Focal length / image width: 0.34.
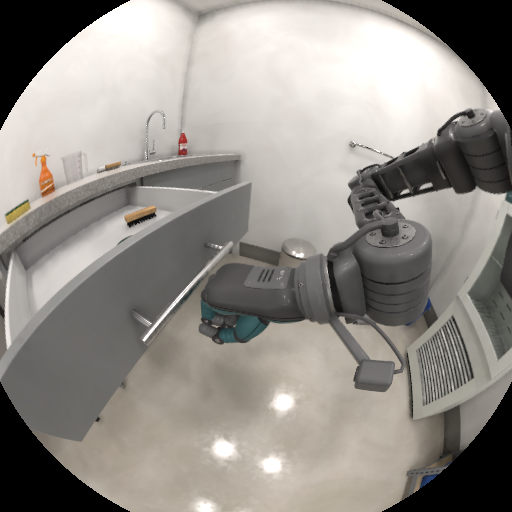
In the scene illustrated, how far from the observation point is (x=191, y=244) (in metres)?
0.239

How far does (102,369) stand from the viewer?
102 mm

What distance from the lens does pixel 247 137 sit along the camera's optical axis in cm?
105.0

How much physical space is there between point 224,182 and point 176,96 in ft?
3.186

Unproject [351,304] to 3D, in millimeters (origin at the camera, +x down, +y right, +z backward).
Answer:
(39, 77, -120)

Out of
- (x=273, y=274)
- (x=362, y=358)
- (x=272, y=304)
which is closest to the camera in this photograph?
(x=362, y=358)

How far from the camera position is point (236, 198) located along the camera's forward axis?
1.130ft

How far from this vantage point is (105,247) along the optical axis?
299 mm

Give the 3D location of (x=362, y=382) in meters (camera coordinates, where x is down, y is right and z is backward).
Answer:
(0.077, 0.065, -0.070)

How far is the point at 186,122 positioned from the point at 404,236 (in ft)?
5.493

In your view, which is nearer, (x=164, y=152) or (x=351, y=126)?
(x=351, y=126)

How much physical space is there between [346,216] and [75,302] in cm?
136.1

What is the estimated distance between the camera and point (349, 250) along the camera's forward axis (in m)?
0.124

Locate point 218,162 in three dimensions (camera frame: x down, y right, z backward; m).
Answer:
(-0.597, -0.240, -0.968)

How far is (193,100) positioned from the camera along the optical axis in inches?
37.62

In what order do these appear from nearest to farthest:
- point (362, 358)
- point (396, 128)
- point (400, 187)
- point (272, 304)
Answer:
point (362, 358) → point (272, 304) → point (400, 187) → point (396, 128)

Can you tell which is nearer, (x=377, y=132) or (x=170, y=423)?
(x=170, y=423)

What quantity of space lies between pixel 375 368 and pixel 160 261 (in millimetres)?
228

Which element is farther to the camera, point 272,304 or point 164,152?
point 164,152

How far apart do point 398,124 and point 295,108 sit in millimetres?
732

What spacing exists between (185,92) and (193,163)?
104.9cm

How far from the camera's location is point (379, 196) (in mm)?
204

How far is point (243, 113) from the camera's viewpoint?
94.9 cm
